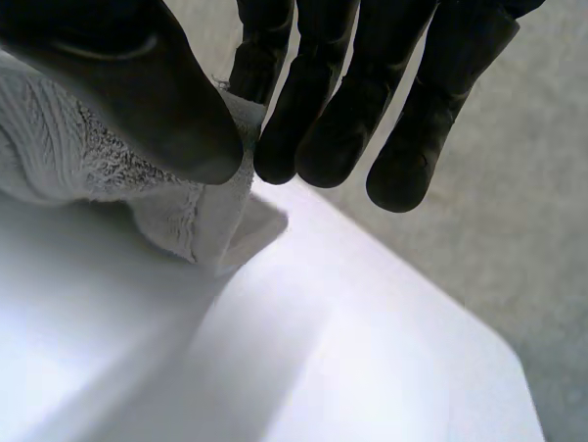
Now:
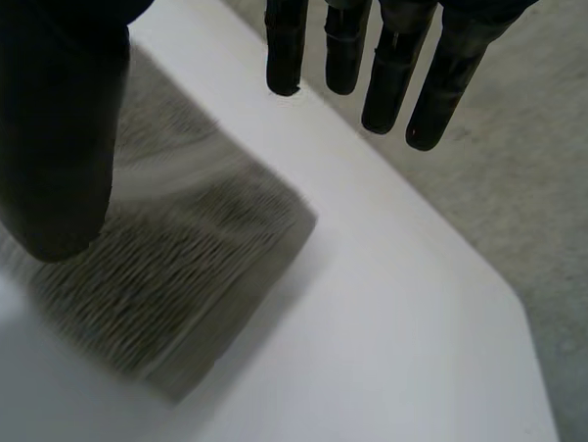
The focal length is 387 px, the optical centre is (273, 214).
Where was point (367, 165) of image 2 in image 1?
[344, 240]
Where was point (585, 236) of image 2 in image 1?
[567, 285]
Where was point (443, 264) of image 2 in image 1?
[429, 336]
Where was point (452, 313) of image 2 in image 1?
[440, 395]
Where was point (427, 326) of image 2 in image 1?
[413, 421]
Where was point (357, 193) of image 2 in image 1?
[334, 280]
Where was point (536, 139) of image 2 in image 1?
[502, 197]
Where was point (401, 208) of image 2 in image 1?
[382, 282]
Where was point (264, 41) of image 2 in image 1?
hidden
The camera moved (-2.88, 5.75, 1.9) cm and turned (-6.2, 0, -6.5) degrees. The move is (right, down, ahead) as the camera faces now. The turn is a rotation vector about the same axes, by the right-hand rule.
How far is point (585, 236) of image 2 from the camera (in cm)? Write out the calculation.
Same point in image 1: (567, 285)
Lens distortion: small
Corrected for the turn = (567, 285) rotated by (6.2, 0, 6.5) degrees = (554, 275)
Disparity in y = 275 - 236 = 39 px
Pixels from centre = 275 - 214 = 61 px
Depth = (focal length · move down - pixels from centre · move ahead) / disparity = (387 · 5.75 - 61 · 1.9) / 39 = (2225.25 - 115.9) / 39 = 2109.35 / 39 = 54.1 cm
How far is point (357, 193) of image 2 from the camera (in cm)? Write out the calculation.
Same point in image 1: (334, 280)
Lens distortion: small
Corrected for the turn = (334, 280) rotated by (6.2, 0, 6.5) degrees = (328, 244)
Disparity in y = 244 - 193 = 51 px
Pixels from centre = 244 - 214 = 30 px
Depth = (focal length · move down - pixels from centre · move ahead) / disparity = (387 · 5.75 - 30 · 1.9) / 51 = (2225.25 - 57) / 51 = 2168.25 / 51 = 42.5 cm
